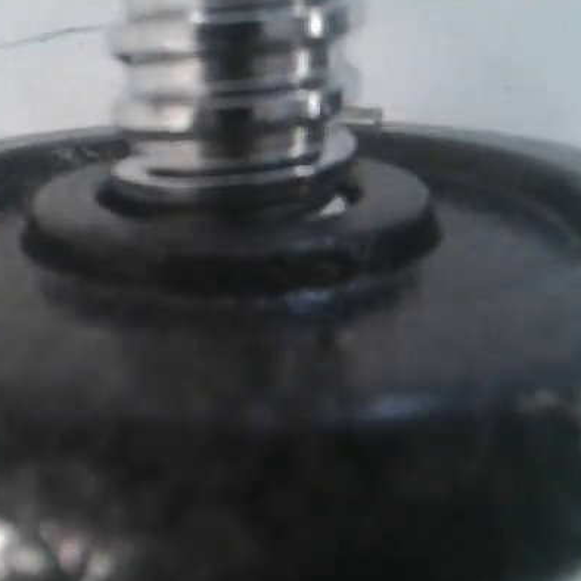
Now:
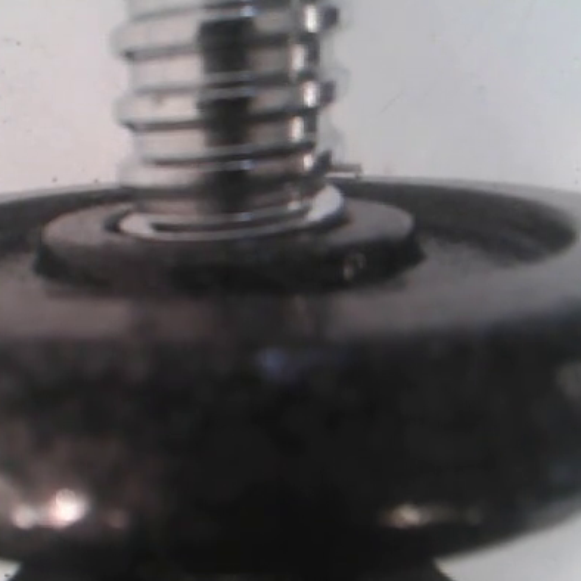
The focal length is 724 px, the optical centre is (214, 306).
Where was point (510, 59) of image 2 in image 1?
out of view
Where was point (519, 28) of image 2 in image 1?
out of view
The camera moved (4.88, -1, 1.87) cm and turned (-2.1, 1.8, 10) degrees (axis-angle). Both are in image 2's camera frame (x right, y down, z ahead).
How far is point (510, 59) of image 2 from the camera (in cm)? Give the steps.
In image 1: out of view, so can't triangulate
Depth ≈ 15.7 cm
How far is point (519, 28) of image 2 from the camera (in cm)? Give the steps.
In image 1: out of view, so can't triangulate
Depth ≈ 15.7 cm
